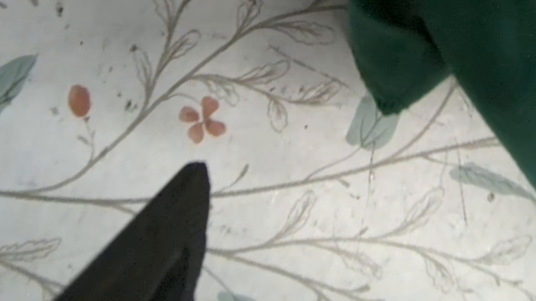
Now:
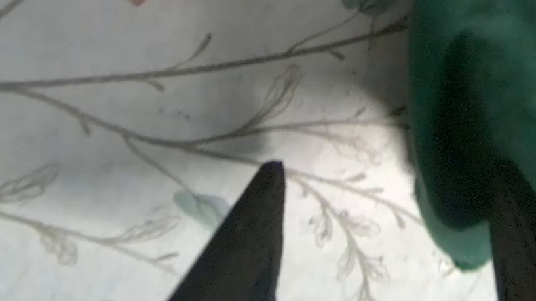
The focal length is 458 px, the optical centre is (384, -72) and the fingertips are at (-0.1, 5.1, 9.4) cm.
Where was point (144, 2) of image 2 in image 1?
[202, 140]
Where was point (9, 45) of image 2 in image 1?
[111, 172]
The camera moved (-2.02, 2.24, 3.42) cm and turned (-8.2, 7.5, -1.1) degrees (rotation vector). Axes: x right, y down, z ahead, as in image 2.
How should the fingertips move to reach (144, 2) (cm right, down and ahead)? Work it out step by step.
Match in image 1: (202, 140)
Lens distortion: small, but non-square pixels can throw off triangulation
Depth ≈ 9.3 cm
Right of the camera = (x − centre x) × depth ÷ focal length = (144 − 384) × 9.3 ÷ 458 = -4.9 cm
Down from the camera = (y − centre y) × depth ÷ focal length = (2 − (-72)) × 9.3 ÷ 458 = 1.5 cm
From the fingertips = (right, down, depth) − fingertips = (-4.9, 1.5, 9.3) − (-0.1, 5.1, 9.4) = (-4.8, -3.6, -0.1) cm
Between the fingers? no
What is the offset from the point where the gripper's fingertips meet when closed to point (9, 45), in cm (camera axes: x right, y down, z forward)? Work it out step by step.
Match in image 1: (111, 172)
Lens distortion: small, but non-square pixels can throw off triangulation
Depth ≈ 8.8 cm
Right of the camera ≈ -7.3 cm
Down from the camera ≈ 2.1 cm
From the fingertips = (right, down, depth) − fingertips = (-7.3, 2.1, 8.8) − (-0.1, 5.1, 9.4) = (-7.2, -3.0, -0.6) cm
Between the fingers? no
